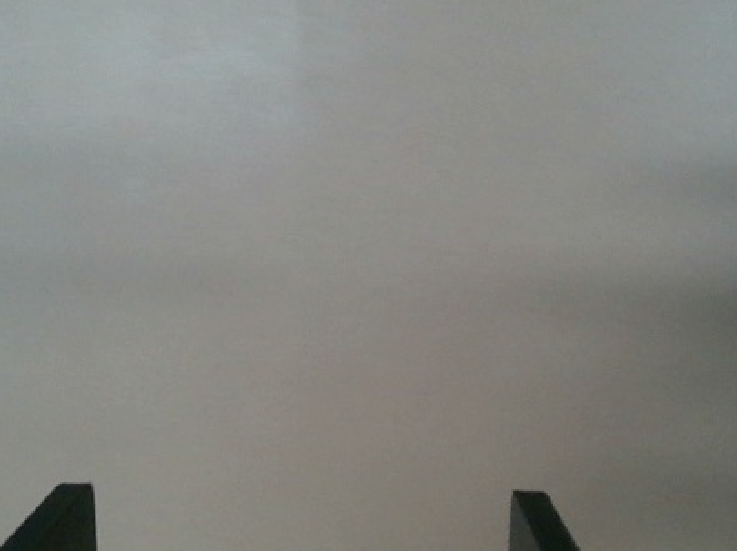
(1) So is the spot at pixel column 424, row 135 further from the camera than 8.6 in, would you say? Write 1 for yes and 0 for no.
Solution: 1
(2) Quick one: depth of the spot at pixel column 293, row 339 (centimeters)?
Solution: Around 57.3 cm.
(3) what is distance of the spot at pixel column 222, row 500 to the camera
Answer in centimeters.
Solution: Around 61.9 cm.
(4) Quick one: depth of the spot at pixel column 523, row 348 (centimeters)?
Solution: Around 54.4 cm.
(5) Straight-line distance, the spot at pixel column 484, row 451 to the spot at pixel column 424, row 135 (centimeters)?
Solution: Around 25.4 cm.
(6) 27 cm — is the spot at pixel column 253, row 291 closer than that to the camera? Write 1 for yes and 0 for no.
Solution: 0
